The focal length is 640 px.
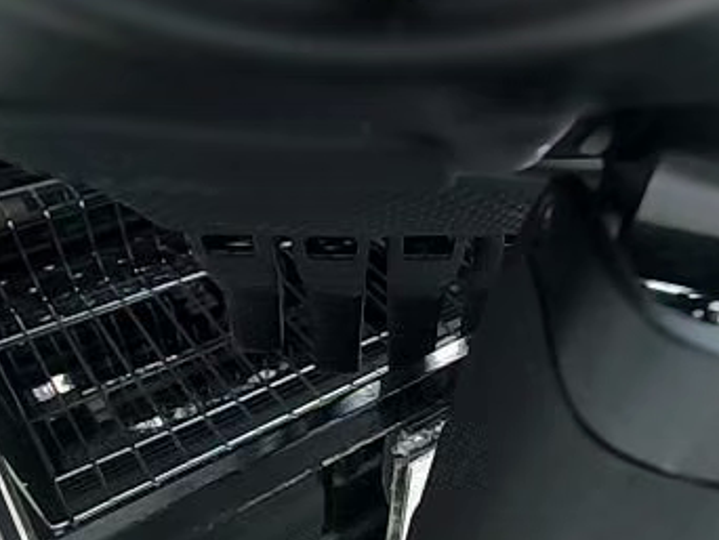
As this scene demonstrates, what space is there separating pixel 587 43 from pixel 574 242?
2.0 cm

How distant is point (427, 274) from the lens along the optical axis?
0.433 ft

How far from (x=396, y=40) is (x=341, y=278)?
0.296 ft

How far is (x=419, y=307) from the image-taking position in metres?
0.14

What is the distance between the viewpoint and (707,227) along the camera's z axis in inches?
2.37

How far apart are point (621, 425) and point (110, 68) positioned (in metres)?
0.05

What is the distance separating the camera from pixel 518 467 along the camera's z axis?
0.218 ft

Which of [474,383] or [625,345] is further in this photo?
[474,383]

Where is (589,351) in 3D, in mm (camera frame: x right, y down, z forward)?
(22, 8, 59)

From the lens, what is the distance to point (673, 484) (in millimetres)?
57

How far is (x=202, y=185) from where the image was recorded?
0.07m

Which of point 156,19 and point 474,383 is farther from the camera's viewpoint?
point 474,383

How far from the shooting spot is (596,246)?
6.1 centimetres

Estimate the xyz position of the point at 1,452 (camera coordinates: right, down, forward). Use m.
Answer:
(-0.210, 0.108, 0.371)

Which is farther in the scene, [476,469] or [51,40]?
[476,469]

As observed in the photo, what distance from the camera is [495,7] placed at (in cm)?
4.9

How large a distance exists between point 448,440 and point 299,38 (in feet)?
0.17

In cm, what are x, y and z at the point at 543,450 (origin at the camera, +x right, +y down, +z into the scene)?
(1.9, 1.9, 6.4)

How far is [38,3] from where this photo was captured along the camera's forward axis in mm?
49

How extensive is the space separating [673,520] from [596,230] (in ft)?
0.10
